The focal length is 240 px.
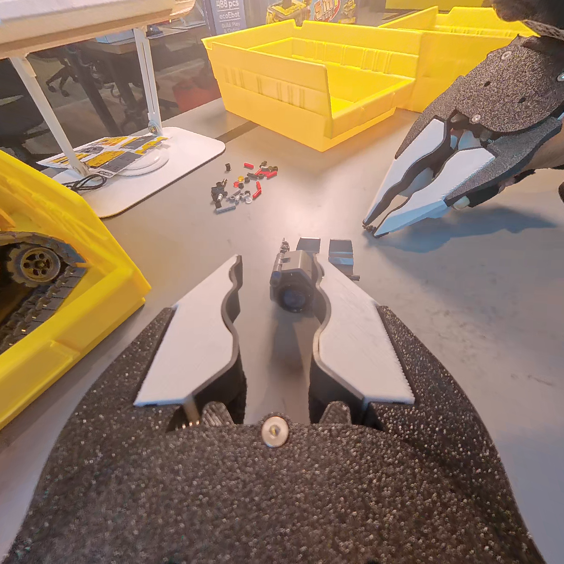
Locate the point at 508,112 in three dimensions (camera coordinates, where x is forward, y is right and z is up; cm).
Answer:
(16.9, 16.1, 12.1)

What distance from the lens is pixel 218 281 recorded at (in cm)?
10.9

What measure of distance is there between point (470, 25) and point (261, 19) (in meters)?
0.394

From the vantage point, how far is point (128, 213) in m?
0.294

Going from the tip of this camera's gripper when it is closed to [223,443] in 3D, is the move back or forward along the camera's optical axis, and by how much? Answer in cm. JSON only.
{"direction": "back", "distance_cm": 10.3}

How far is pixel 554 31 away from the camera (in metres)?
0.142

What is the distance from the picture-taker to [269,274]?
0.228 metres

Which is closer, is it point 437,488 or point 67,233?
point 437,488

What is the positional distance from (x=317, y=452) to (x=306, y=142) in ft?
1.337

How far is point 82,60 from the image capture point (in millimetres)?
1307

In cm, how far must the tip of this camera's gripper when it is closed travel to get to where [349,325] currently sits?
7.7

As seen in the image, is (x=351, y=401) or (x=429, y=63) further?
(x=429, y=63)

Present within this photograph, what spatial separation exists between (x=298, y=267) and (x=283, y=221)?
122 millimetres

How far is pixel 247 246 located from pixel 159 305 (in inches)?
3.97

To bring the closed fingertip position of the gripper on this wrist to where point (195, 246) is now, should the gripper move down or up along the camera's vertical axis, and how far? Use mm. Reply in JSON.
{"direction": "up", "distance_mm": 24}

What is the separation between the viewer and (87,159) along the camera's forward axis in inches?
14.74

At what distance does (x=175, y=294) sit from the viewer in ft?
0.719

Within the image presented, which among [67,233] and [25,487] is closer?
[25,487]

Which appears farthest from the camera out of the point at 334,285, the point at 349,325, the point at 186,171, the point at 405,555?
the point at 186,171

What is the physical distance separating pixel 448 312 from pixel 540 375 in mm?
64

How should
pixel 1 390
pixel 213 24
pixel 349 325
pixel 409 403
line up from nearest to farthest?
pixel 409 403 → pixel 349 325 → pixel 1 390 → pixel 213 24

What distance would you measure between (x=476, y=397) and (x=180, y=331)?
190 mm

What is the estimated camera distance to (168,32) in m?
1.292

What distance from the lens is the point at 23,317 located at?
19.9 centimetres

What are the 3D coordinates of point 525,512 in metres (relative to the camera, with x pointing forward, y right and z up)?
(0.124, 0.128, -0.121)

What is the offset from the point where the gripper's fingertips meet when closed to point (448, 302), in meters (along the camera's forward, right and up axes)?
(0.047, 0.140, -0.032)

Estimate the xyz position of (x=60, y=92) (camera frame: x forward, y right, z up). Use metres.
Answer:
(2.838, -2.651, 2.270)
